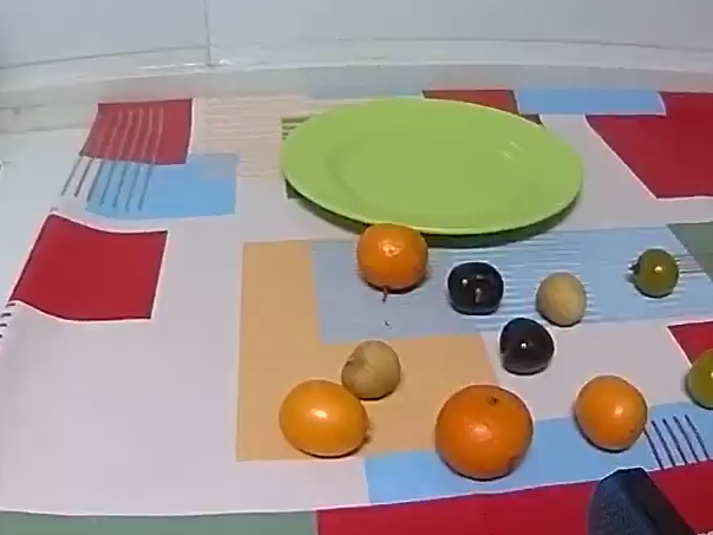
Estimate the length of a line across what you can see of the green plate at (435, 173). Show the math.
True size ~ 21.8 cm
Opposite edges: (279, 158), (583, 180)
Size in the image = sqrt((583 - 279)**2 + (180 - 158)**2) = 305 px
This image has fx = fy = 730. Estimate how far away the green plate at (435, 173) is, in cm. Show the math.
Distance from the camera = focal length * true size / size in the image = 730 * 21.8 / 305 = 52.2 cm
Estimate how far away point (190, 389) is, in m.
0.347
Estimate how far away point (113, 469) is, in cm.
30.5
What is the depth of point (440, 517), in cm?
27.7
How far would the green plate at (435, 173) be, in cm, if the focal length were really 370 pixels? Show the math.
Distance from the camera = focal length * true size / size in the image = 370 * 21.8 / 305 = 26.4 cm
